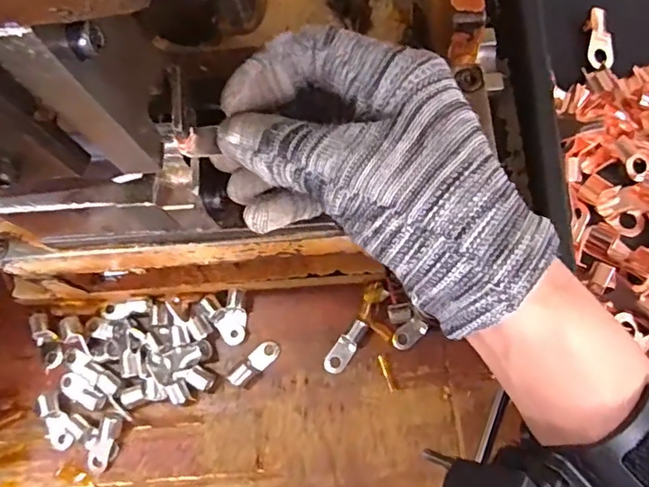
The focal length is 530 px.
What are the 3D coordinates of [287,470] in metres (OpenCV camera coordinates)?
(-0.020, 0.122, 0.286)

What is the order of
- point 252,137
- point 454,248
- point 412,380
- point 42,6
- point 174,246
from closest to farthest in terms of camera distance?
point 42,6 < point 454,248 < point 252,137 < point 174,246 < point 412,380

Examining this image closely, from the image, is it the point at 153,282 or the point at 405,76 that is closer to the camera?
the point at 405,76

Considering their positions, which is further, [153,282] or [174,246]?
[153,282]

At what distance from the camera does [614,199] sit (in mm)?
295

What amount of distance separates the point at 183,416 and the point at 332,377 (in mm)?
86

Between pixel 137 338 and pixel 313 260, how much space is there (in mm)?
108

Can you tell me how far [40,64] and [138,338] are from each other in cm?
20.5

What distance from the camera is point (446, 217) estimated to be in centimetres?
15.5

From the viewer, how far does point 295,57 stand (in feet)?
0.63

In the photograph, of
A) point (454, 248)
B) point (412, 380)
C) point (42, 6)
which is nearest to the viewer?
point (42, 6)

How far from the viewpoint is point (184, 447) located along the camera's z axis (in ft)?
0.97

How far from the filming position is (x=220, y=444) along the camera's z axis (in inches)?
11.57

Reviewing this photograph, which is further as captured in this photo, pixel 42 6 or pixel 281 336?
pixel 281 336

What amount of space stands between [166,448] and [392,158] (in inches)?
8.78

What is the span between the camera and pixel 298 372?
300 mm

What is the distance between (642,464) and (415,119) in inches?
4.95

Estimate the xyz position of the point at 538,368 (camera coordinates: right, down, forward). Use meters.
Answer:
(0.070, 0.041, 0.169)

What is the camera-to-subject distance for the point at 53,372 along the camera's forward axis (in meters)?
0.32

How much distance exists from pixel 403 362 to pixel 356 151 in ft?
0.55

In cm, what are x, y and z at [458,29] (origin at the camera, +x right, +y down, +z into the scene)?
(6.4, -10.2, 24.8)

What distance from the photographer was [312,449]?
28.6 cm

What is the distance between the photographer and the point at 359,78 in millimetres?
181
